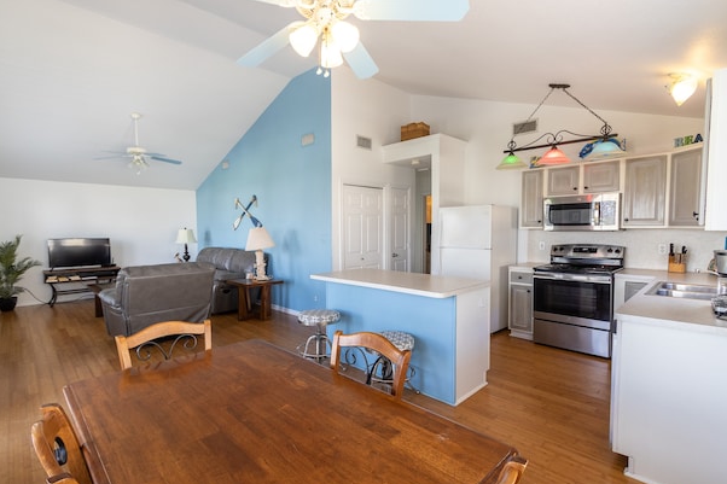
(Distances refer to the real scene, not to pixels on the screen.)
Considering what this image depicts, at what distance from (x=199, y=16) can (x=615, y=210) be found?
523 centimetres

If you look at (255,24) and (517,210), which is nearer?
(255,24)

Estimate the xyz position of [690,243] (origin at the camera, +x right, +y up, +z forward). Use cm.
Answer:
(349, -1, 382)

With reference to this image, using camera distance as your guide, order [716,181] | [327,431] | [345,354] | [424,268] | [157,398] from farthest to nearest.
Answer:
1. [424,268]
2. [345,354]
3. [716,181]
4. [157,398]
5. [327,431]

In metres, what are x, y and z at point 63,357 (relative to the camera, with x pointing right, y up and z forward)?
(-3.34, -1.29, 3.97)

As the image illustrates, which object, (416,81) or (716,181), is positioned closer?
(716,181)

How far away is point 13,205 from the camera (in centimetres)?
653

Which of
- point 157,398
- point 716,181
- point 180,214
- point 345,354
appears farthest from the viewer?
point 180,214

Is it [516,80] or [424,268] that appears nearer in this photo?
[516,80]

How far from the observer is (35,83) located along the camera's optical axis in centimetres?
463

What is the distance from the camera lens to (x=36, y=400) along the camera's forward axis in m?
3.03

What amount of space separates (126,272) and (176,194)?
5.06 metres

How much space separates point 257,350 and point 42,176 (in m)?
7.47

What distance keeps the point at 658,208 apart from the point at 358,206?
3.64 meters

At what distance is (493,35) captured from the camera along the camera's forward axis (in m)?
2.84

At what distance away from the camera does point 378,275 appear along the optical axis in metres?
3.46

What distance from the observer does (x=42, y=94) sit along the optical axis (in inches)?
190

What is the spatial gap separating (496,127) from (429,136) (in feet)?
3.40

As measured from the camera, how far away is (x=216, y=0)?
3.59m

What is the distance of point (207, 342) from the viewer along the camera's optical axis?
6.39 feet

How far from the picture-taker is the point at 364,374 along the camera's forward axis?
3411 mm

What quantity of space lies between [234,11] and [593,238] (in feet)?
16.2

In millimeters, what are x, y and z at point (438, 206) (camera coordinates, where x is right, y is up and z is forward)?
(1081, 504, 5098)
